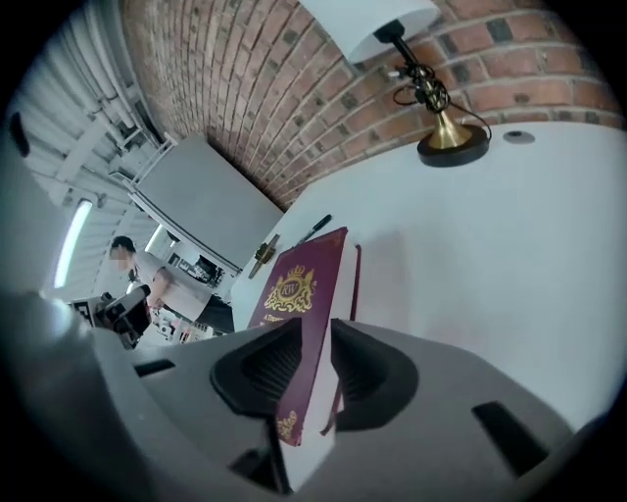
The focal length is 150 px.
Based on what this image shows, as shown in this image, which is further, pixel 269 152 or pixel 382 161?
pixel 269 152

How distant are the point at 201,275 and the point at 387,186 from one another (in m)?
5.31

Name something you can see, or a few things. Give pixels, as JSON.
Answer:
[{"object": "book", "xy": [305, 284]}]

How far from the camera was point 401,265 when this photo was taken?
154 mm

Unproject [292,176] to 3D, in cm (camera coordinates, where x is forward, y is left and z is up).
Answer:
(72.4, 11.2, 35.6)

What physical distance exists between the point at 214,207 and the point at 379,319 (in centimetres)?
97.5

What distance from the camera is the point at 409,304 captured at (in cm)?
12.3

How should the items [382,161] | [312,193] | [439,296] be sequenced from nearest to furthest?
[439,296] → [382,161] → [312,193]

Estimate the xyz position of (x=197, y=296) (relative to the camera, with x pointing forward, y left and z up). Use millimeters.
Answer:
(828, 799, -352)

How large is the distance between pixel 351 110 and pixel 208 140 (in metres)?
1.07

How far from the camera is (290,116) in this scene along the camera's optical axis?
0.40m

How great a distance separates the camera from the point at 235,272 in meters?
0.87

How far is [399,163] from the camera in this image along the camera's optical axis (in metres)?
0.28

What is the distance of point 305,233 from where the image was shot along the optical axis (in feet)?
1.21

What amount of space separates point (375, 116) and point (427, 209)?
29.8 cm

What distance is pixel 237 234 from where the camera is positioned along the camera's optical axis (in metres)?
0.87

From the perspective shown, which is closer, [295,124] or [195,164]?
[295,124]

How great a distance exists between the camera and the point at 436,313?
10.1cm
